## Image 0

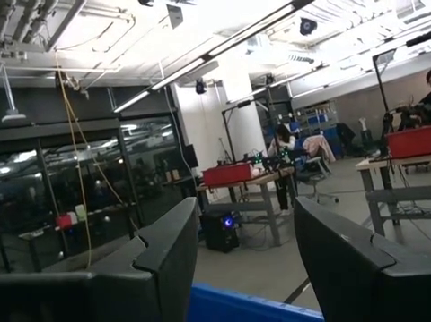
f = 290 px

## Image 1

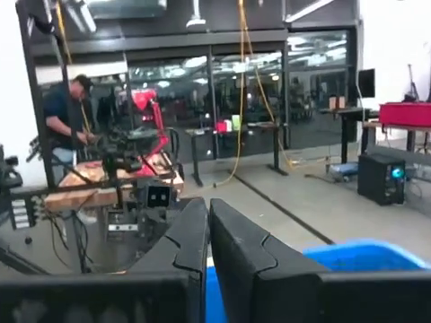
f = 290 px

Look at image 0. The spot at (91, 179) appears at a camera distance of 5.02 meters.
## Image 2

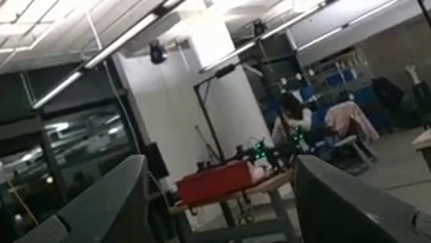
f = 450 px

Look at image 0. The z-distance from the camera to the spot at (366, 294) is 0.06 meters.
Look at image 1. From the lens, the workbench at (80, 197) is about 1.57 meters away.
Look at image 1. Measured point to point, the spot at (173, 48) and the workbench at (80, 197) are 4.06 meters apart.
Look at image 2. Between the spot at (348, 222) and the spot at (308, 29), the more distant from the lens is the spot at (308, 29).
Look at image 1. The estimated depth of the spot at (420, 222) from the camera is 2.94 meters.
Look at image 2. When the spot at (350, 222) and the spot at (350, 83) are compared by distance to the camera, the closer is the spot at (350, 222).
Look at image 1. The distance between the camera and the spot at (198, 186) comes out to 4.57 meters.
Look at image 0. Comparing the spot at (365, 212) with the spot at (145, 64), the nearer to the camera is the spot at (365, 212).
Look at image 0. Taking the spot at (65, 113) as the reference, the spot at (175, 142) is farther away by 0.94 meters.
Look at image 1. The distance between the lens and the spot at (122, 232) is 0.48 meters.
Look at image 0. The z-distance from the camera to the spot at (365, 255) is 0.06 meters.
